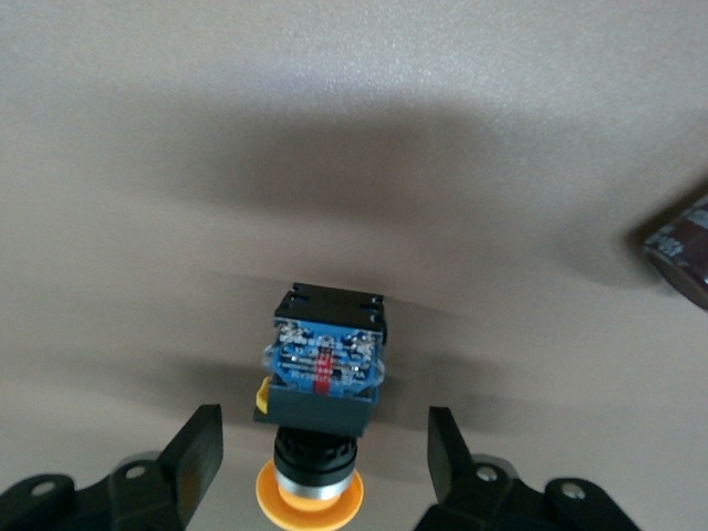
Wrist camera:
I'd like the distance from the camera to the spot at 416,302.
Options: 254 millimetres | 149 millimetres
149 millimetres
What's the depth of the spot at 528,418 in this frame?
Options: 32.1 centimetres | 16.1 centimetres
16.1 centimetres
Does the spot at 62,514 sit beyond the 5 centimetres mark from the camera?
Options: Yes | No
Yes
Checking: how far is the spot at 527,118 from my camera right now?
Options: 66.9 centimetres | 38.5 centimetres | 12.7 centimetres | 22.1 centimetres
12.7 centimetres
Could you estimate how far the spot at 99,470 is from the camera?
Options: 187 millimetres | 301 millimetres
187 millimetres
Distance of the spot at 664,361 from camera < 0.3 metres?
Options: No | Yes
Yes
